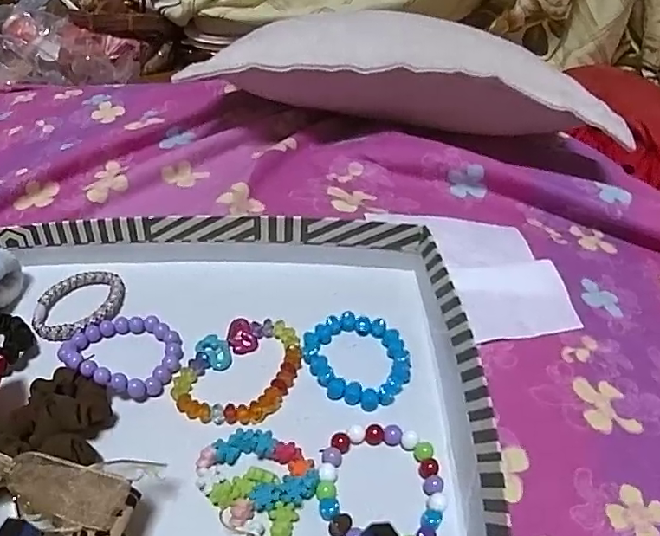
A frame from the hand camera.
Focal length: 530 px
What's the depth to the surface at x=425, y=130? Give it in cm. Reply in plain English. Seen from the camera, the surface at x=425, y=130 lies at a depth of 53.2 centimeters.
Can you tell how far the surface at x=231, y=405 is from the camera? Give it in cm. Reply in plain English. From where the picture was taken, the surface at x=231, y=405 is about 25.3 centimeters away.
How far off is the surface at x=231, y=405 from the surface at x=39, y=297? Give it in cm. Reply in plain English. Straight-line distance, the surface at x=39, y=297 to the surface at x=231, y=405: 15.5 centimeters.
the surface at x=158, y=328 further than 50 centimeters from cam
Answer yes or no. No.
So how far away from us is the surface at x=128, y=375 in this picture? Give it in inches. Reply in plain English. In this image, the depth of the surface at x=128, y=375 is roughly 10.6 inches.
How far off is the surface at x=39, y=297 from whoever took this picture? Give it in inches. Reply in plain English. Measured from the camera, the surface at x=39, y=297 is 11.9 inches away.
